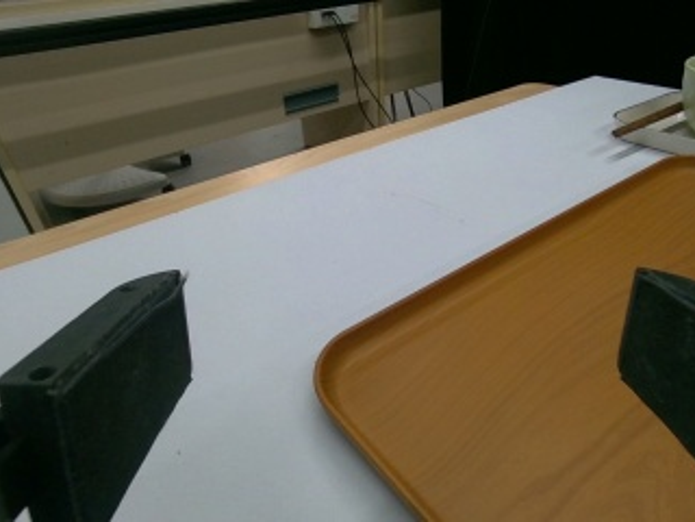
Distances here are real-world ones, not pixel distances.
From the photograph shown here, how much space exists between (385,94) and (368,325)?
1561 millimetres

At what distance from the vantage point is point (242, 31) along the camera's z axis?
4.333ft

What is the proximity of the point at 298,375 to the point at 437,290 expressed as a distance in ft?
0.290

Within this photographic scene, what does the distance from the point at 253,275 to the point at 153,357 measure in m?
0.227

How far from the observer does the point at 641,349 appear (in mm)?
88

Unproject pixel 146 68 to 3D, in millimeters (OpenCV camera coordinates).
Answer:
(-526, -504, 1234)

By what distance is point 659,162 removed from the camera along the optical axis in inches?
14.63

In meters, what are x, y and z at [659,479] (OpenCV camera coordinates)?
(0.113, 0.079, 0.169)

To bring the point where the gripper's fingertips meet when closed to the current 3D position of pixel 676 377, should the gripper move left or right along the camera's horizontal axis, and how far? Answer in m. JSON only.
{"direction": "right", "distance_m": 0.046}

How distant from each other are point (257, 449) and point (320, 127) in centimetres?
193.1

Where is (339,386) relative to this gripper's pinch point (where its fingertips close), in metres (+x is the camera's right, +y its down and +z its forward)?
(-0.014, 0.050, 0.104)

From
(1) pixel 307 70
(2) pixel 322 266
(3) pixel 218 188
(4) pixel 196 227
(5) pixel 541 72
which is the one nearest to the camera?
(2) pixel 322 266

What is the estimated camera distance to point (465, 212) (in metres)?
0.353

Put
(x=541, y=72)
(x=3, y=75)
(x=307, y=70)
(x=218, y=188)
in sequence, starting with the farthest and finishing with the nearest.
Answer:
(x=307, y=70) → (x=541, y=72) → (x=3, y=75) → (x=218, y=188)

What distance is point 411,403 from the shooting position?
207 millimetres

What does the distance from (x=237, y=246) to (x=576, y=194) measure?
261 millimetres

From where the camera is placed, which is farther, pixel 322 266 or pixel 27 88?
pixel 27 88

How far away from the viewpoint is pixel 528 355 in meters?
0.224

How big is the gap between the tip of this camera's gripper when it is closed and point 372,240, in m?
0.217

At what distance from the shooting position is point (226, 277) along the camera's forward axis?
30.6 cm

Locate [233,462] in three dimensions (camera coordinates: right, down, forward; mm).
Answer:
(-47, 82, 193)

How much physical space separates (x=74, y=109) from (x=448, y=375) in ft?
4.230

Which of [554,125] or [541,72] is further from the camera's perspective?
[541,72]

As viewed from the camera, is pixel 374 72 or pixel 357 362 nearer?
pixel 357 362

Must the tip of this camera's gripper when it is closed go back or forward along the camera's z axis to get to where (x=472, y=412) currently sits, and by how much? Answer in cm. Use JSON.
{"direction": "forward", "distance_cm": 8.7}

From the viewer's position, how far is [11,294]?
12.09 inches

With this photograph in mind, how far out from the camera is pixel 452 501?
17.0 cm
